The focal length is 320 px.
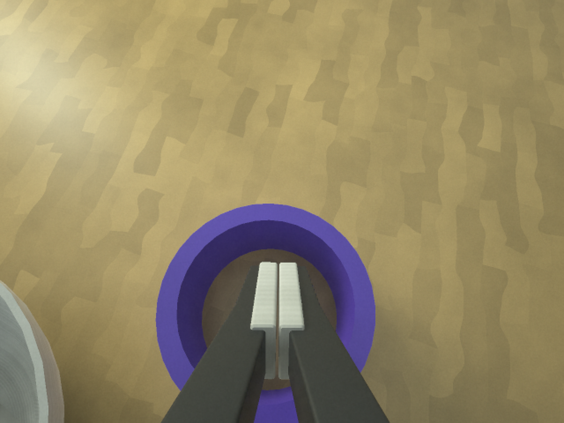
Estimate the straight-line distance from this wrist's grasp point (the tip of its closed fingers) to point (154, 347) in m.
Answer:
0.103

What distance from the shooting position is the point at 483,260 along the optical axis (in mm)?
195

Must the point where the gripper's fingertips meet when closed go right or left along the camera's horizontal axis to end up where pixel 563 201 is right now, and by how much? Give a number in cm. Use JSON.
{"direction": "right", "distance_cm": 18.5}

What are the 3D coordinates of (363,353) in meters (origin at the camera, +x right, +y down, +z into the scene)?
(0.033, 0.058, 0.131)

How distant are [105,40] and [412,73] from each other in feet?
0.823

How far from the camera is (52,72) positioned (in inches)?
9.92

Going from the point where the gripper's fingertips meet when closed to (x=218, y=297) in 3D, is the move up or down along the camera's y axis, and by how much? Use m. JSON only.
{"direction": "down", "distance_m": 0.024}

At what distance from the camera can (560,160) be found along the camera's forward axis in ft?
0.732

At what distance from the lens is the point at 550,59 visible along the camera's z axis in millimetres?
261

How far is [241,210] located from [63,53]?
0.228 metres

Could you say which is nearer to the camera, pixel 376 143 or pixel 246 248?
pixel 246 248

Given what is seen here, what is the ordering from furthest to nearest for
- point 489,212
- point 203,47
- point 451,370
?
point 203,47 → point 489,212 → point 451,370

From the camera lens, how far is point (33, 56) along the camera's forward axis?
0.258m

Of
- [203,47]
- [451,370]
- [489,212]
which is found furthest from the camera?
[203,47]

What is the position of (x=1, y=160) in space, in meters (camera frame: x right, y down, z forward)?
(-0.192, -0.035, 0.221)

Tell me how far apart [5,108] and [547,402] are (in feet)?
1.275

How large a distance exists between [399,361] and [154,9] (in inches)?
12.93

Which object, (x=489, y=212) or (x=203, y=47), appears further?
(x=203, y=47)

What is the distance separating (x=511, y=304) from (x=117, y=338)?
0.222 metres

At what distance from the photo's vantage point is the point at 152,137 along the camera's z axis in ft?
0.750

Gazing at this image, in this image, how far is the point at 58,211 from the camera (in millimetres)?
206

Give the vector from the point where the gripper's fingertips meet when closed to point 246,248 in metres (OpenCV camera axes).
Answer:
(-0.019, -0.003, 0.074)

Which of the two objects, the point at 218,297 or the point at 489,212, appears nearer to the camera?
the point at 218,297

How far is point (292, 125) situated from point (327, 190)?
0.057m

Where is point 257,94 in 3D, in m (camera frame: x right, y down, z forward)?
(-0.018, -0.088, 0.245)

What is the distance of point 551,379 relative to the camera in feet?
0.559

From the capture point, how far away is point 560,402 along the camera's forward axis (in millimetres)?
166
